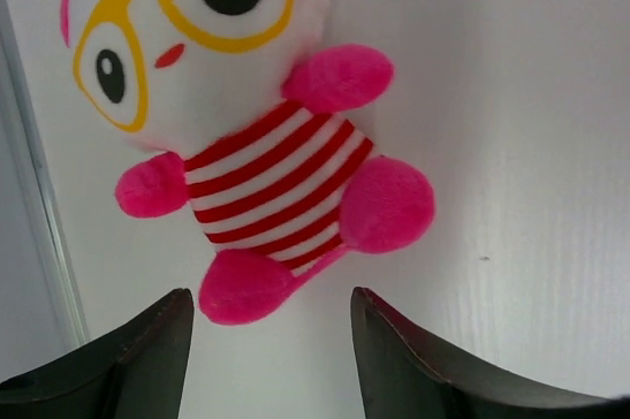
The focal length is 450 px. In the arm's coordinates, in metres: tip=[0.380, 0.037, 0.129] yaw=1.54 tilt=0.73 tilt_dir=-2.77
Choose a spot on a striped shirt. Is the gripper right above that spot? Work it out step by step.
Striped shirt: at (267, 184)
Spot straight below the gripper: (315, 258)
Gap right in the picture ≈ -0.016 m
Gap up in the picture ≈ 0.035 m
Picture right, in the arm's axes = (cos(yaw), sin(yaw)) = (cos(1.54), sin(1.54)) = (0.031, 1.000)
Picture up, in the arm's axes = (-sin(yaw), cos(yaw)) = (-1.000, 0.031)
Move = gap right × picture right + gap up × picture up = -0.016 × (0.031, 1.000) + 0.035 × (-1.000, 0.031) = (-0.035, -0.015) m
Target = tip + move = (0.380, 0.037) + (-0.035, -0.015) = (0.345, 0.022) m
Distance to move = √((-0.035)² + (-0.015)²) = 0.038 m
Lined up (within 0.02 m)? 0.038 ≥ 0.02, so no
